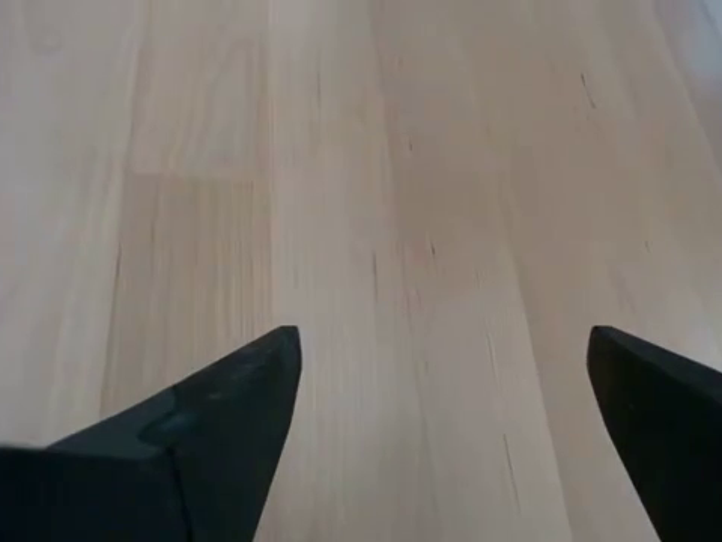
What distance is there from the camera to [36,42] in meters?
0.18

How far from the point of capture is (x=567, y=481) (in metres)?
0.16

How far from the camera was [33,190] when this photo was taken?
0.16 meters

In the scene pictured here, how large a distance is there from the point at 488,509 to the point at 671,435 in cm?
8.9

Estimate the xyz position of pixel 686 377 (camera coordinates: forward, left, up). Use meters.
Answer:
(0.074, -0.052, -0.017)

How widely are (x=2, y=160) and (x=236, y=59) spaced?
8.7 centimetres

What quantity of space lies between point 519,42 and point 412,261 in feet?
0.47

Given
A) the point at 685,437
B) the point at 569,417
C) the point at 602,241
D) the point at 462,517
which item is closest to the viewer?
the point at 685,437

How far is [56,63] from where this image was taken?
0.17 m

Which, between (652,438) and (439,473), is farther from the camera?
(439,473)

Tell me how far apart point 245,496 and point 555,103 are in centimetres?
22.4

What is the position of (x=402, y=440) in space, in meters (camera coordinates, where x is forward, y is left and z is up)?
(0.153, -0.013, -0.053)

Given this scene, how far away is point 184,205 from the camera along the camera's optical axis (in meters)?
0.17

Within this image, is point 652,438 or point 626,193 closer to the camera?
point 652,438

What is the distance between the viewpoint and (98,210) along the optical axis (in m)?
0.16

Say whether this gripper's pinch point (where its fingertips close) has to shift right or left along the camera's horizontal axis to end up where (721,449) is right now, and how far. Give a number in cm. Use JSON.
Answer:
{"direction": "right", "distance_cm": 3.2}

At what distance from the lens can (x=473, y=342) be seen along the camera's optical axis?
0.17 meters

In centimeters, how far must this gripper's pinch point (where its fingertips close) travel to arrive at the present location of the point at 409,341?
5.8

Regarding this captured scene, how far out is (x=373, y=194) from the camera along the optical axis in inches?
7.31

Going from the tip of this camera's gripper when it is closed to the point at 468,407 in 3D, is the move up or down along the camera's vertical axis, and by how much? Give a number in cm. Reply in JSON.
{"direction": "down", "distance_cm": 2.7}

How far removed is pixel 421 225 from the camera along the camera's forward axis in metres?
0.19

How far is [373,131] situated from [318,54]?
1.67 inches

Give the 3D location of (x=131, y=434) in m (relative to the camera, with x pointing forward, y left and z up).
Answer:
(0.063, 0.028, -0.020)

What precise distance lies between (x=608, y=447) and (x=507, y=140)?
0.434ft

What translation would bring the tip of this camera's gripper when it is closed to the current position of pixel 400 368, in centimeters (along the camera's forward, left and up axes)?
(5.4, 0.6, -1.4)

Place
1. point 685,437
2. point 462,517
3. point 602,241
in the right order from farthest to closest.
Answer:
point 602,241 → point 462,517 → point 685,437
